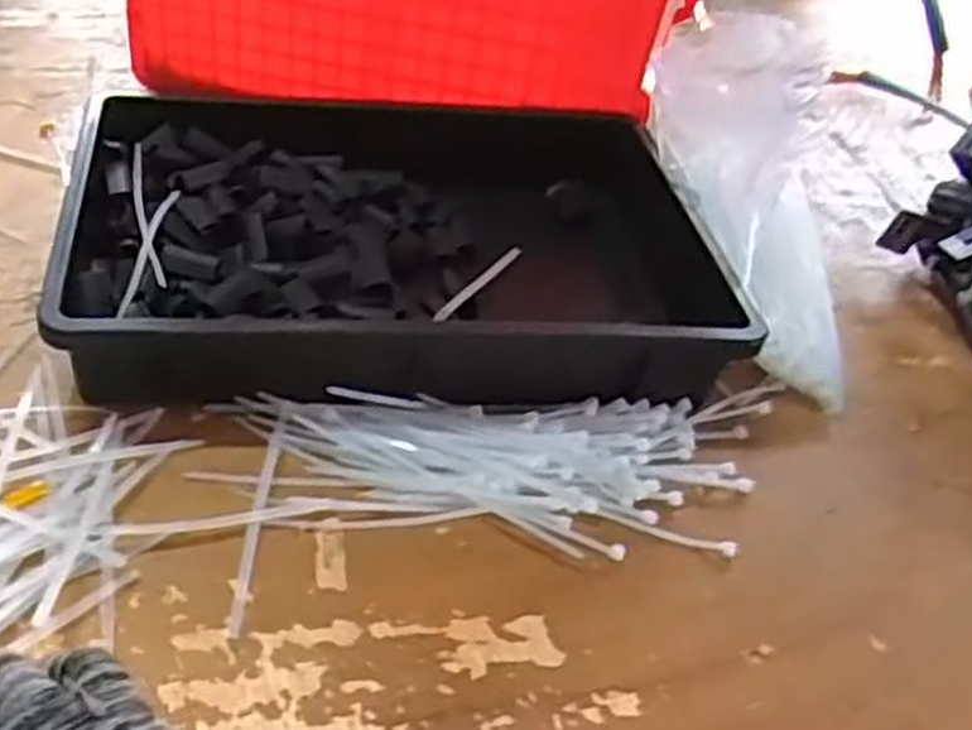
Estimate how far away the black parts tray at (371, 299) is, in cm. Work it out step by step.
Edges: (34, 318), (760, 318)
Real size ~ 44.6 cm
Apparent size = 760 - 34 = 726 px
Focal length ~ 1010 px
Distance from the camera = focal length * real size / apparent size = 1010 * 44.6 / 726 = 62.0 cm
